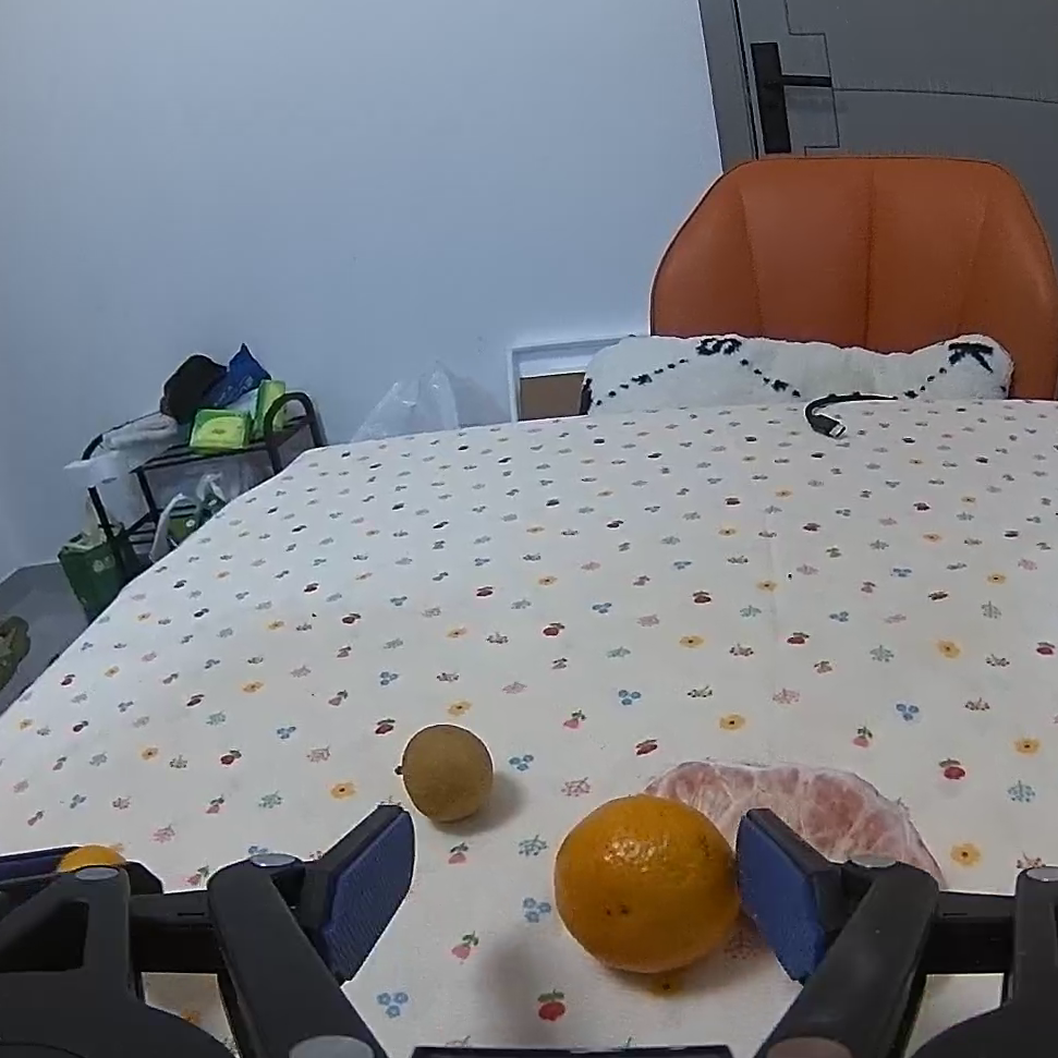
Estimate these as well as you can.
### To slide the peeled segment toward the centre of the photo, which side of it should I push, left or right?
right

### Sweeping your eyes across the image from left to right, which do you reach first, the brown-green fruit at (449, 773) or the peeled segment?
the brown-green fruit

